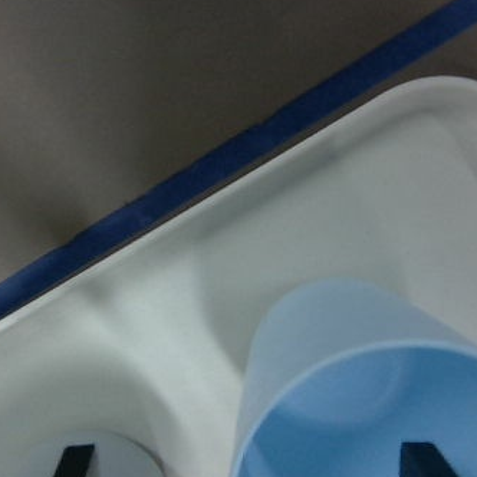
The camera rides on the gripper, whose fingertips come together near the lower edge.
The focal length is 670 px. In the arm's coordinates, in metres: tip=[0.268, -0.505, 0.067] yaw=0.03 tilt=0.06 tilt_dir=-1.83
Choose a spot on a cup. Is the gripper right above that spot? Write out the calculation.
Cup: pixel (355, 375)
Going straight down, the gripper lands at: (246, 472)
Offset right in the image: about 0.040 m
Offset up in the image: about -0.002 m
Image right, in the arm's axes = (cos(yaw), sin(yaw)) = (cos(0.03), sin(0.03)) = (1.000, 0.030)
Image up, in the arm's axes = (-sin(yaw), cos(yaw)) = (-0.030, 1.000)
Move = offset right * image right + offset up * image up = 0.040 * (1.000, 0.030) + (-0.002) * (-0.030, 1.000) = (0.040, -0.001) m
Target = tip + move = (0.268, -0.505) + (0.040, -0.001) = (0.308, -0.506) m
Distance to move = sqrt(0.040^2 + (-0.001)^2) = 0.040 m
Lined up (within 0.02 m)? 0.040 >= 0.02, so no
